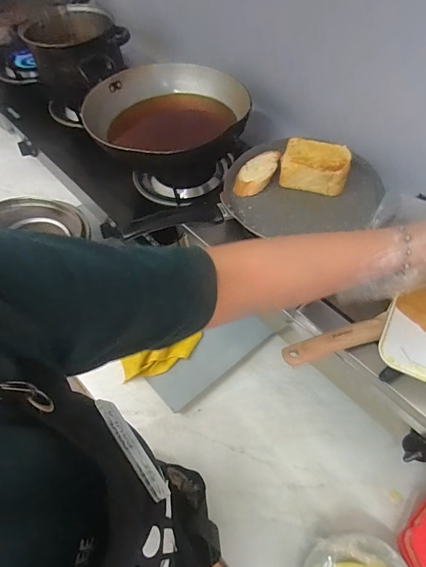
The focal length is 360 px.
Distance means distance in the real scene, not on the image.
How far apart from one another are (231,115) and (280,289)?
0.591 metres

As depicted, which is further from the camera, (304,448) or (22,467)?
(304,448)

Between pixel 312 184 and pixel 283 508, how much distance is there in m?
0.538

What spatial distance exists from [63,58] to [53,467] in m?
0.956

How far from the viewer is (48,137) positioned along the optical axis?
115.0 centimetres

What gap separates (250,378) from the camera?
2.078ft

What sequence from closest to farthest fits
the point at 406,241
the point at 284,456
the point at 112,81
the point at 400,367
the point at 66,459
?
the point at 66,459 < the point at 406,241 < the point at 400,367 < the point at 284,456 < the point at 112,81

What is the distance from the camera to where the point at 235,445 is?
567 millimetres

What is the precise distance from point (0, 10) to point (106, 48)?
0.481 m

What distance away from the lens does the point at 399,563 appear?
1.281 ft

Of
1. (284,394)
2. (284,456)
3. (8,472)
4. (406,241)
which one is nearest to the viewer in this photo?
(8,472)

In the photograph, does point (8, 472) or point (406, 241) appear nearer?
point (8, 472)

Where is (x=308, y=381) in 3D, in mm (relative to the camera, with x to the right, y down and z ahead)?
(175, 178, 608)

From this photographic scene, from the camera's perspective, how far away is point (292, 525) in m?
0.479

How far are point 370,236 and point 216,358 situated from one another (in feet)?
1.353

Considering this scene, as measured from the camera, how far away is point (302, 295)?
0.331 metres

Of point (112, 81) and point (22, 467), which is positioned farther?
point (112, 81)

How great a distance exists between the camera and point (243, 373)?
64.1 cm

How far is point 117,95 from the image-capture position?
82.6cm

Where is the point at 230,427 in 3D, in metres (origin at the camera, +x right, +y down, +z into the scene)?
(0.033, 0.251, 0.585)

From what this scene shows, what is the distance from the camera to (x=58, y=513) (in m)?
0.178

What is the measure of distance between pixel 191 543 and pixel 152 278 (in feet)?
0.922

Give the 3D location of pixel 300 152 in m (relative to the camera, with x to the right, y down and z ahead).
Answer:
(0.160, -0.225, 0.654)
